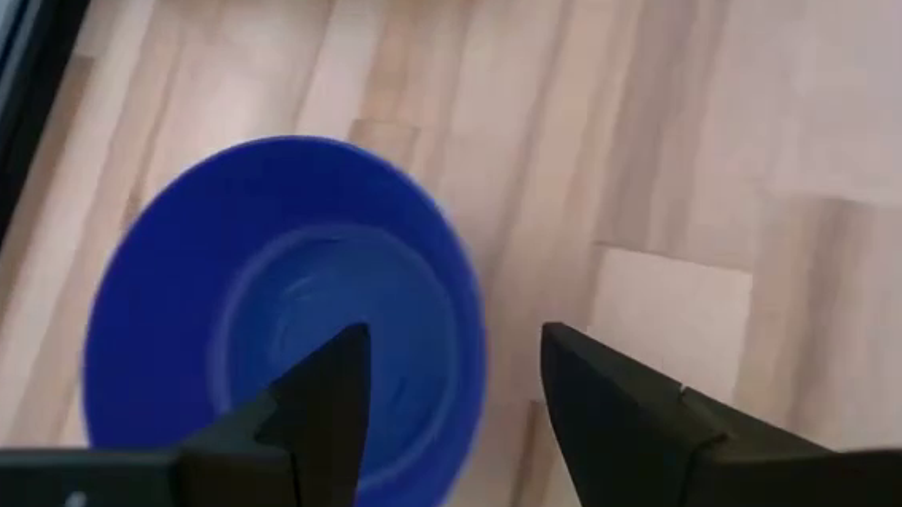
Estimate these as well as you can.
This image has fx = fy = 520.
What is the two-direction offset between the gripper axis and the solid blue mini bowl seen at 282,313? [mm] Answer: 57mm to the left / 25mm down.
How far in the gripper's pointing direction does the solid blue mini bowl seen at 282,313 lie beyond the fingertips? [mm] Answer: 70mm.
